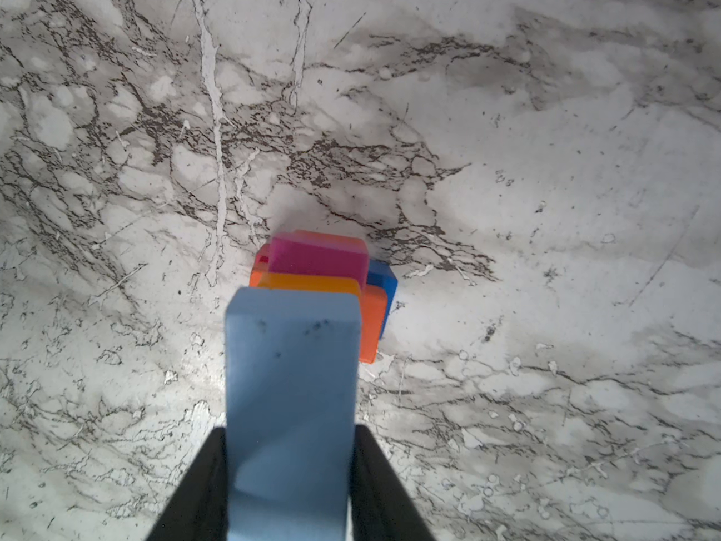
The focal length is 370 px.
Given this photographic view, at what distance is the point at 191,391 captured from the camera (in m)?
0.22

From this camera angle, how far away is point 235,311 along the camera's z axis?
3.04 inches

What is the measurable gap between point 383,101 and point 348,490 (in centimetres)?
16.2

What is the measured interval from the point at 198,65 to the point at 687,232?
0.844 feet

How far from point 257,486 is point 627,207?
0.687ft

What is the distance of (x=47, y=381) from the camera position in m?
0.21

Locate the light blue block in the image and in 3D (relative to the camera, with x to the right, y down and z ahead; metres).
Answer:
(291,376), at (-0.015, 0.021, 0.080)

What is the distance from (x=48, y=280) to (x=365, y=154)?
200 mm

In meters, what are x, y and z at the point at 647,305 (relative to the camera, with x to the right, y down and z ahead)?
(0.140, 0.015, 0.220)

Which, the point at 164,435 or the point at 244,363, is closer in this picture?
the point at 244,363

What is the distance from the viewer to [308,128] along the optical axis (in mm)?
189

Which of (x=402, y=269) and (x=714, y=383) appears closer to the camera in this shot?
(x=402, y=269)

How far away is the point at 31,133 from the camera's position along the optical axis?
17.8cm

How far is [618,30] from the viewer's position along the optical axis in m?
0.19

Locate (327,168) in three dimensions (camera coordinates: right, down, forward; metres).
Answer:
(-0.018, -0.051, 0.194)

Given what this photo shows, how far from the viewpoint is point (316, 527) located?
90mm

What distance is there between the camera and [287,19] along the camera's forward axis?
17.7cm
